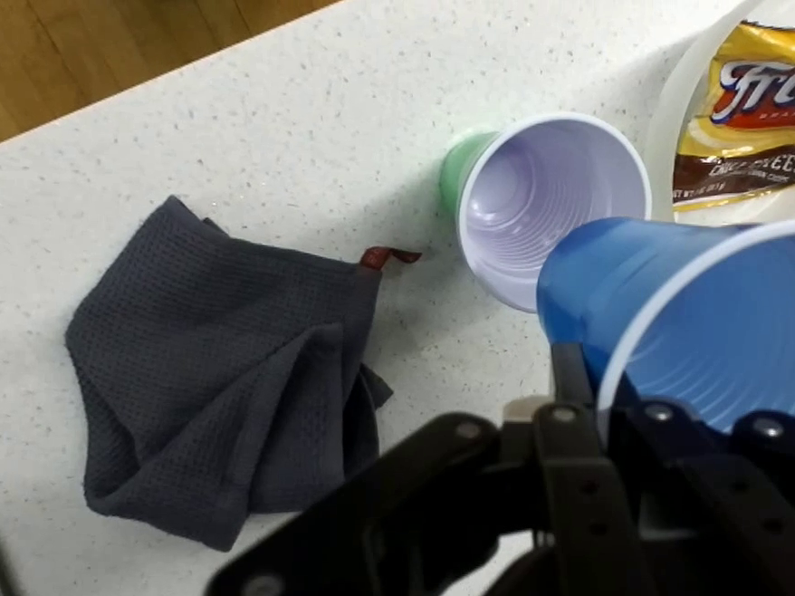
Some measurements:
For the packet versus the dark grey cloth at pixel x=217, y=332 in the camera frame, the vertical direction is up.
In this photo, the way the dark grey cloth at pixel x=217, y=332 must go, left or right, to reach the packet is right.
